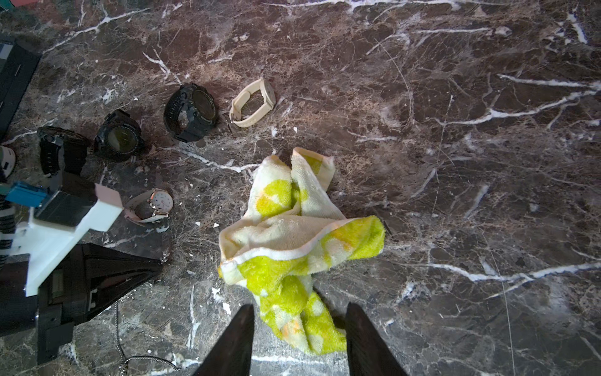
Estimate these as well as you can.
Prompt: Would the fingers be to the left of the white-strapped watch @ [261, 85] in this picture? True or false?
Response: false

Prompt: Imagine the robot picked up the white dial @ [161, 201] and placed it at the yellow-and-cream cloth @ [293, 237]. Would it have moved the object closer to the camera or farther from the camera?
Response: closer

Prompt: In the image, should the white-strapped watch @ [261, 85] move up or down to reach the yellow-and-cream cloth @ [293, 237]?
Response: down

Prompt: Toward which side of the frame must the yellow-and-cream cloth @ [293, 237] be moved to get to the white dial @ [161, 201]? Say left or right.
Response: left

